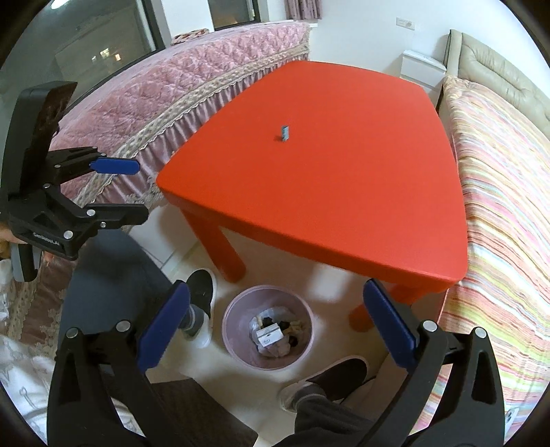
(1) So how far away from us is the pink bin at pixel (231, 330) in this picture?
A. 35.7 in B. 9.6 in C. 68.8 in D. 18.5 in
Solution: D
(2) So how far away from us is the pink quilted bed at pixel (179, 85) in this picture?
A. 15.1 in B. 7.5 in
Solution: A
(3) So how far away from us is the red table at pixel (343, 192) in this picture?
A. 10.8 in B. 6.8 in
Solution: A
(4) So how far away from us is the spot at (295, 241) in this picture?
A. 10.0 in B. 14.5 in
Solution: A
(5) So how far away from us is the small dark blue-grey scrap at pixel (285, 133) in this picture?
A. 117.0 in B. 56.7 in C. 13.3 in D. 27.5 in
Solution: C
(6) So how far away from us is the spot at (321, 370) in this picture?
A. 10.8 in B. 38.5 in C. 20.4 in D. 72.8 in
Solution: C
